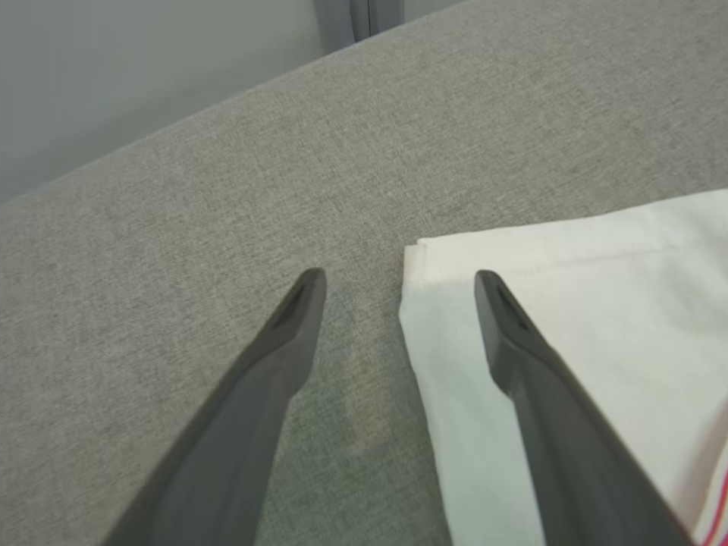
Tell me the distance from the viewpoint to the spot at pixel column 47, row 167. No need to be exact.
47 cm
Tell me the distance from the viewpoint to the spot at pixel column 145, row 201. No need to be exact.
16 cm
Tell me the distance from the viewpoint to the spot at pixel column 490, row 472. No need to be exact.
12 cm
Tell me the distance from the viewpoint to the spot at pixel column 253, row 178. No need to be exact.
16 cm
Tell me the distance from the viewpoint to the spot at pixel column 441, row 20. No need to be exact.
18 cm
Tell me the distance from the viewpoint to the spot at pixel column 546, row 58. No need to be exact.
17 cm
